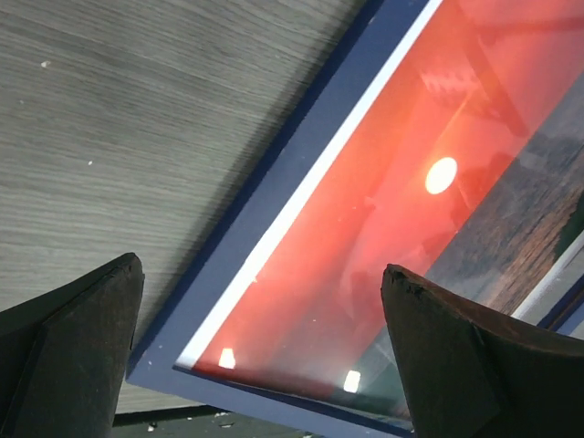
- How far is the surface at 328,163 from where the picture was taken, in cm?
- 23.2cm
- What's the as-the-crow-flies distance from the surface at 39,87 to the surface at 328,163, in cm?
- 14.9cm
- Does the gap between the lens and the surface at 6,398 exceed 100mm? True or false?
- false
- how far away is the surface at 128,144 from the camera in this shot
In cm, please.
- 18.6cm
